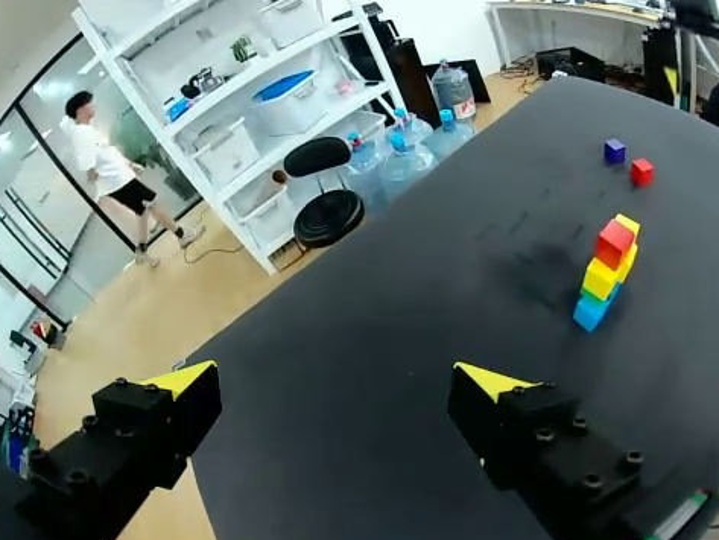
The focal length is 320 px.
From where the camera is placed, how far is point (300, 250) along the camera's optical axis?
182.6 cm

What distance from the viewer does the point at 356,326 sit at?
0.425m

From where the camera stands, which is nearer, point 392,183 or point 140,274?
point 392,183

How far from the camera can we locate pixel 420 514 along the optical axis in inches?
9.62

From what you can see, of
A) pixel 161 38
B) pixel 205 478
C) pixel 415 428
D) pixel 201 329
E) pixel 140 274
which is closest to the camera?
pixel 415 428

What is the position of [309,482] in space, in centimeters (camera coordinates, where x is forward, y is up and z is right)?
(30.4, -24.4, -5.1)

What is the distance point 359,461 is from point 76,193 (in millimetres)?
3488

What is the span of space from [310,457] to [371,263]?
28.7cm

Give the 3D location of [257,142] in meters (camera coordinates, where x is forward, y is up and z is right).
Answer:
(1.565, 0.687, -0.543)

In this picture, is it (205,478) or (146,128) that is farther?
(146,128)

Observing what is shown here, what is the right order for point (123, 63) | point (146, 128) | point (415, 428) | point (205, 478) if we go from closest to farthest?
1. point (415, 428)
2. point (205, 478)
3. point (123, 63)
4. point (146, 128)

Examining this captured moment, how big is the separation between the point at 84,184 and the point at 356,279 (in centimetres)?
326.3

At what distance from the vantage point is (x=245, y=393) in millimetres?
414

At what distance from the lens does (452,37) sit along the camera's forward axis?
198.8 centimetres

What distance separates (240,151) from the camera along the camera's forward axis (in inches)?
53.31

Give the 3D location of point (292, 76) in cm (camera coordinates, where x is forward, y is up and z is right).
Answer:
(141.7, 100.0, -33.2)

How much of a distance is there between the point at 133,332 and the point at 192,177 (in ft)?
5.031

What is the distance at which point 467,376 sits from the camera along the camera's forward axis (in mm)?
100

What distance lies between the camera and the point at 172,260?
2.414 m

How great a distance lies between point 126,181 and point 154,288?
2.986 ft

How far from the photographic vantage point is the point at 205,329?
1712 mm

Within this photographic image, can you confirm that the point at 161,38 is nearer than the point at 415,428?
No

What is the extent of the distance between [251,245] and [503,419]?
1.673 m
